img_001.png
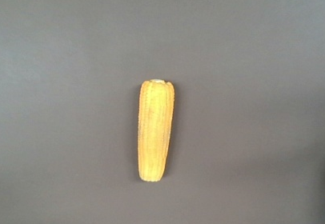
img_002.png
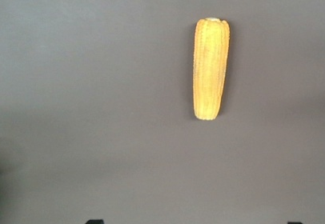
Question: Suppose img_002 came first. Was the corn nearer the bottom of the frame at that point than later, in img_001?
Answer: no

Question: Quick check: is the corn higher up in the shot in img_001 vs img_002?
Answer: no

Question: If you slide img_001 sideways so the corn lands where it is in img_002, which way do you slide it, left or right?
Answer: right

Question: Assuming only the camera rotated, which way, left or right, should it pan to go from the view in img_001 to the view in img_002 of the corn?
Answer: left

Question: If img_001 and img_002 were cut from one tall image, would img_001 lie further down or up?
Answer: up

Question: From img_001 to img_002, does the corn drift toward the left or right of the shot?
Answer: right

